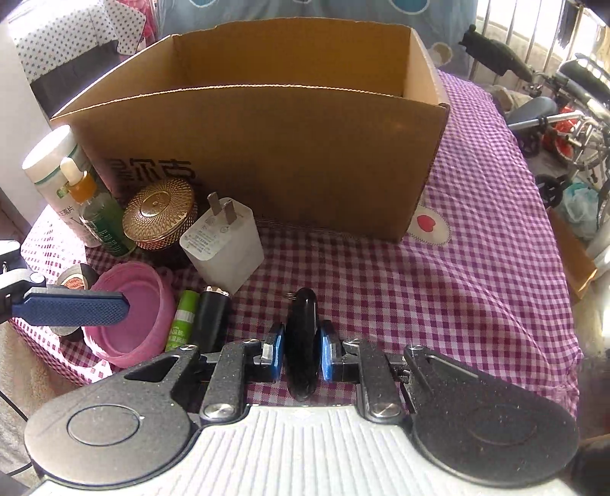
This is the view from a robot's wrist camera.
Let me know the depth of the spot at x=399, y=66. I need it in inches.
9.7 inches.
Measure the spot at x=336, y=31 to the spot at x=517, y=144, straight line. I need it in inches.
10.7 inches.
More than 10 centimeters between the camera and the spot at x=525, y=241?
Yes.
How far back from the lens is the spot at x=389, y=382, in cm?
6.8 centimeters.
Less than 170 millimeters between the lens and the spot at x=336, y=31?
No.
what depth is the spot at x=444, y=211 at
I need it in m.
0.214 meters.
